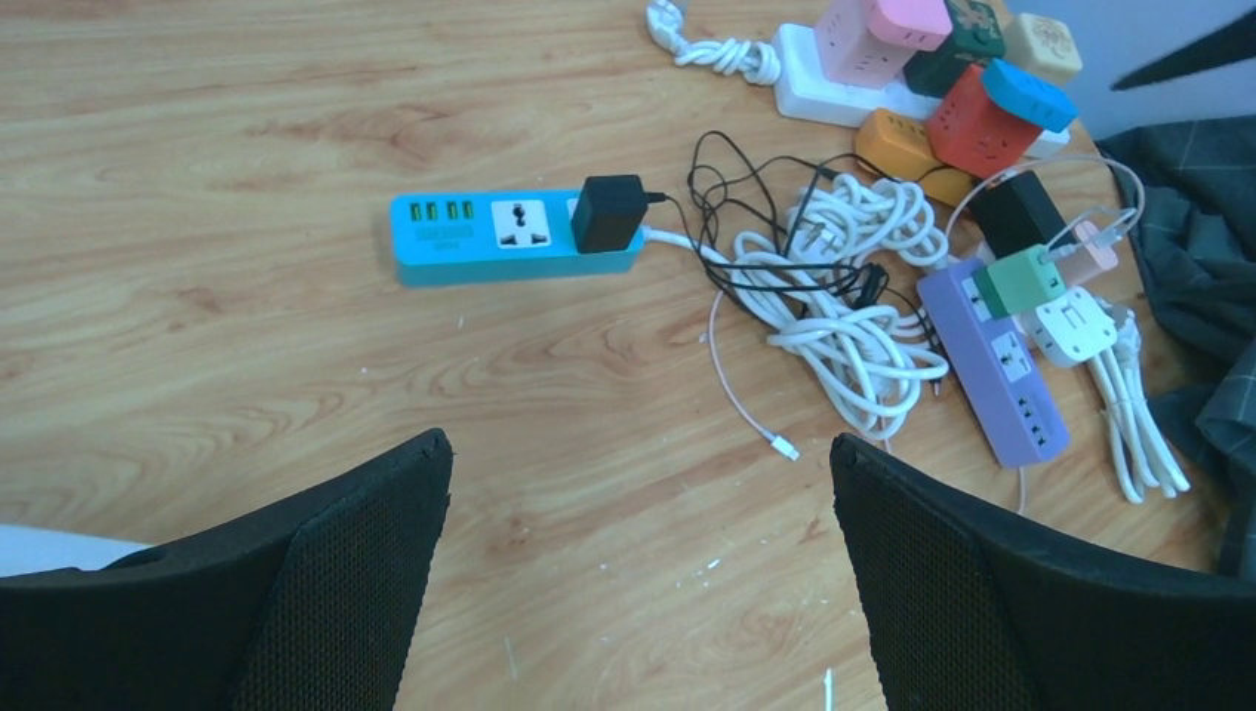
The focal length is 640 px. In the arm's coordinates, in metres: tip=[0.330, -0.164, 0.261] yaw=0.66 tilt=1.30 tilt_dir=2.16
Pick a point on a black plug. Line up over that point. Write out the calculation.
Black plug: at (612, 203)
Where the gripper would land: (525, 559)
Gap right in the picture ~ 0.023 m
Gap up in the picture ~ 0.191 m
Picture right, in the arm's axes = (cos(yaw), sin(yaw)) = (cos(0.66), sin(0.66)) = (0.790, 0.613)
Picture up, in the arm's axes = (-sin(yaw), cos(yaw)) = (-0.613, 0.790)
Move = gap right * picture right + gap up * picture up = 0.023 * (0.790, 0.613) + 0.191 * (-0.613, 0.790) = (-0.099, 0.165) m
New position = tip + move = (0.330, -0.164) + (-0.099, 0.165) = (0.231, 0.001) m
Length of the move = sqrt((-0.099)**2 + 0.165**2) = 0.192 m
Lined up before the move (within 0.02 m)? 0.192 >= 0.02, so no
